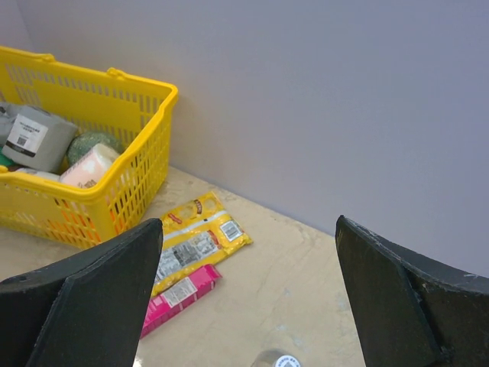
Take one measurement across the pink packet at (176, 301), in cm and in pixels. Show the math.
Physical size: about 4.4 cm
Endpoints: (168, 289), (182, 309)
Size in the image = sqrt((182 - 168)^2 + (309 - 289)^2) = 24 px
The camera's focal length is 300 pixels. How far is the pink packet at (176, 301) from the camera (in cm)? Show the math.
Distance from the camera = focal length * physical size / size in the image = 300 * 4.4 / 24 = 55.0 cm
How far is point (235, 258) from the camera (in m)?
0.63
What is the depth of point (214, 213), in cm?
67.3
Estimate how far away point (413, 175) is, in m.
0.52
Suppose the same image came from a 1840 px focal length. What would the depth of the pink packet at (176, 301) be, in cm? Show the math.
Distance from the camera = focal length * physical size / size in the image = 1840 * 4.4 / 24 = 337.3 cm
